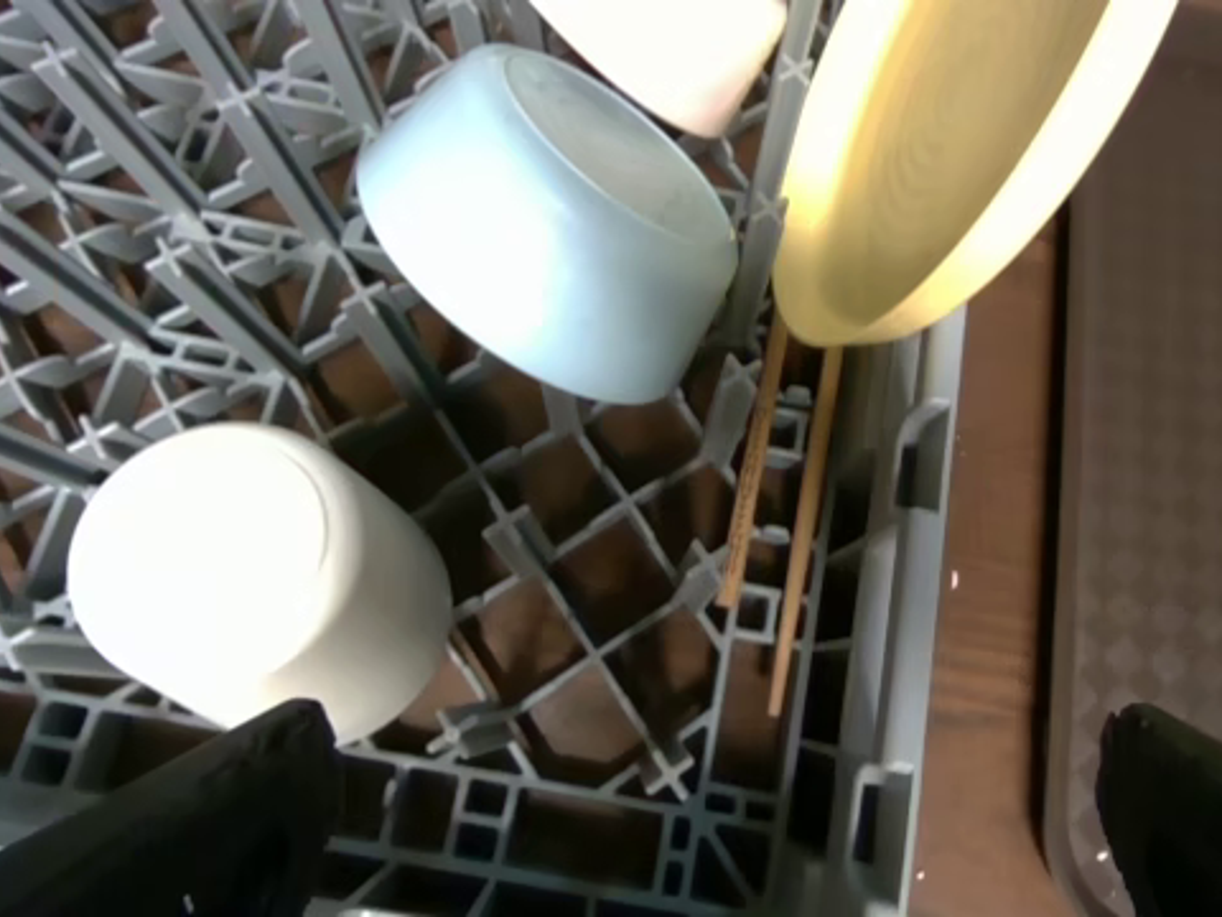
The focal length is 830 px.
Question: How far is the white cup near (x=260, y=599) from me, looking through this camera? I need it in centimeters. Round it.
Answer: I'd estimate 17 centimeters.

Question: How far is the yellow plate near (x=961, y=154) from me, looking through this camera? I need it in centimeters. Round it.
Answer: I'd estimate 26 centimeters.

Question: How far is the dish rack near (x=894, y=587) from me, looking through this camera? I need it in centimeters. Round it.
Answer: I'd estimate 22 centimeters.

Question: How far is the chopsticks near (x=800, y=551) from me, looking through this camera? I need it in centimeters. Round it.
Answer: I'd estimate 29 centimeters.

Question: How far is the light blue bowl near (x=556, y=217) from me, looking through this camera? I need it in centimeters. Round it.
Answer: I'd estimate 21 centimeters.

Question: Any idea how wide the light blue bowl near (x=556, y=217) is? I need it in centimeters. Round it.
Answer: Something like 10 centimeters.

